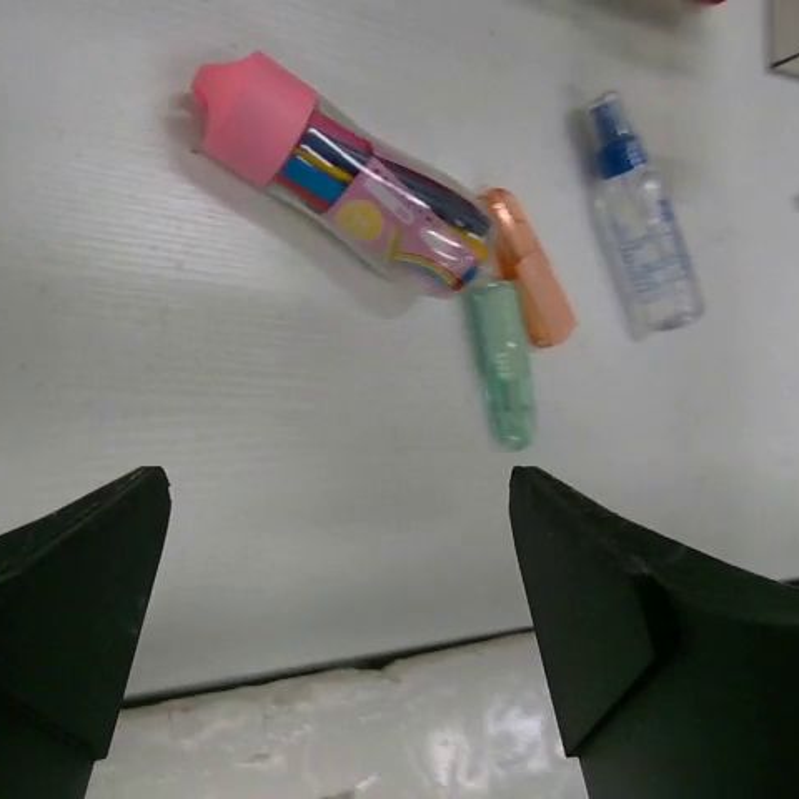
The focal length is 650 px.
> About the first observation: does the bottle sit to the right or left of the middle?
right
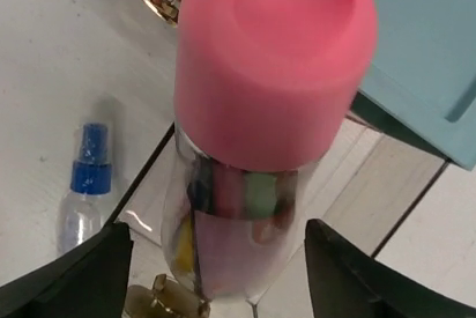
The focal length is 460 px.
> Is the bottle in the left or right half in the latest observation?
left
